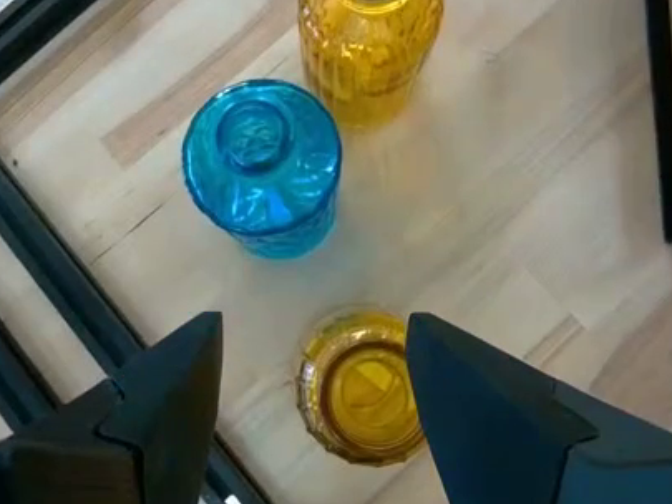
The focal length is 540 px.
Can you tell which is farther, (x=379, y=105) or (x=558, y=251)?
(x=558, y=251)

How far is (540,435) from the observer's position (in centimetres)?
6.7

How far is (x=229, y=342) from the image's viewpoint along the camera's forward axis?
276 mm

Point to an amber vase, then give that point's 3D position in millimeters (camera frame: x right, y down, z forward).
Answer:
(365, 387), at (9, 45, 183)

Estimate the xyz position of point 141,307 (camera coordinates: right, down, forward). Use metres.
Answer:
(-0.104, 0.030, 0.278)

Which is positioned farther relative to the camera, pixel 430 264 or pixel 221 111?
pixel 430 264

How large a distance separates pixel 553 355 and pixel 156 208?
0.217m

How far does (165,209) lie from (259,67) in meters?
0.095

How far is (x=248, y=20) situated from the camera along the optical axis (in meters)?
0.299

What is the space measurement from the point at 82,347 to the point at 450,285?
0.195 m

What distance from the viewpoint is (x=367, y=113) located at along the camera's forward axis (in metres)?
0.270

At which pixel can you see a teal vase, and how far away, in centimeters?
[262, 163], 19.3 centimeters

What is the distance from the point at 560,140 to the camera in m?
0.292

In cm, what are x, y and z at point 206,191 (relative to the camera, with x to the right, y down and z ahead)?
(-4.8, -2.3, 19.6)

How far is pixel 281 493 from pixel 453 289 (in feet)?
0.440

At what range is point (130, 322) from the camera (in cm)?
27.6

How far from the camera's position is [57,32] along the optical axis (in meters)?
0.295

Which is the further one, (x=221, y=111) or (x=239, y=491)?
(x=239, y=491)

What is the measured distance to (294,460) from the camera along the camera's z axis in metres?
0.270
